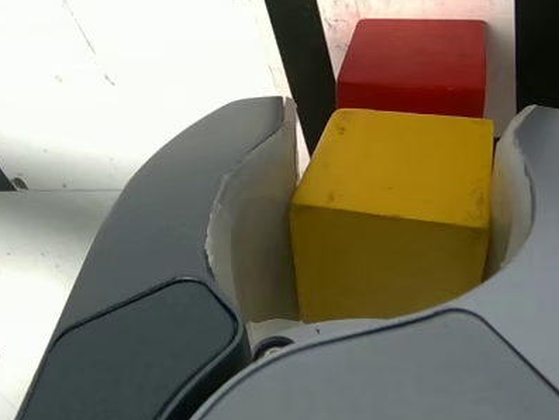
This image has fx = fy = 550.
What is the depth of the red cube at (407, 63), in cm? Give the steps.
Actual span: about 4.1 cm
Edge pixels: (344, 60), (487, 69)
Apparent span = sqrt((487 - 344)^2 + (69 - 60)^2) = 143 px
Distance from the camera = focal length * actual span / apparent span = 550 * 4.1 / 143 = 15.8 cm
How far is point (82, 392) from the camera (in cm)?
6.2
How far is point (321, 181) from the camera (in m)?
0.115
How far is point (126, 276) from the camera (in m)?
0.076
